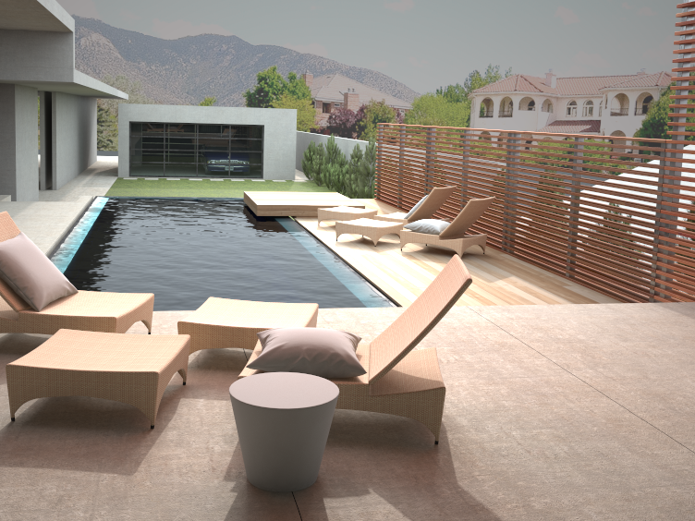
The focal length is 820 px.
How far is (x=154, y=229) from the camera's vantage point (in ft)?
42.3

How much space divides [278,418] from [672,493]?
68.4 inches

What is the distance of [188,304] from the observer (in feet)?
26.3

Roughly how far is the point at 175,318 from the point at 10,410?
2197 millimetres

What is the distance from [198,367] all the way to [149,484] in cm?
162

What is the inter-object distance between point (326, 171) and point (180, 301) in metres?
19.8

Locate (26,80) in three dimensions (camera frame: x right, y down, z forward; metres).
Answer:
(-6.04, -3.38, 15.05)

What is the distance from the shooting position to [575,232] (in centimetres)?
990

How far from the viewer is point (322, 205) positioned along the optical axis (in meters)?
14.9

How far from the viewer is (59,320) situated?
508 centimetres

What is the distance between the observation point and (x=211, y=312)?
533cm

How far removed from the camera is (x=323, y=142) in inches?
1253

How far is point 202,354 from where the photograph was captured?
5356 millimetres

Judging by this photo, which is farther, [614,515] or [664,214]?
[664,214]

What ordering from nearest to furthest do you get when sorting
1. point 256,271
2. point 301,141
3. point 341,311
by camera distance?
point 341,311 < point 256,271 < point 301,141

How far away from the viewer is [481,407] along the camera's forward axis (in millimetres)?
4575

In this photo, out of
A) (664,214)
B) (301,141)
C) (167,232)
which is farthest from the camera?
(301,141)

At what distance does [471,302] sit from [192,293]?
9.51 ft

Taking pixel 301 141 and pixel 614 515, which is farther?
pixel 301 141

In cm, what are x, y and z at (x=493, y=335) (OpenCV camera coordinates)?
(108, 55, 609)

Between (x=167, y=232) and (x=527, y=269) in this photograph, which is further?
(x=167, y=232)

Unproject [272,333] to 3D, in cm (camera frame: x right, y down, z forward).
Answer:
(-40, 39, 436)

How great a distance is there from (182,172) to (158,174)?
3.00 feet
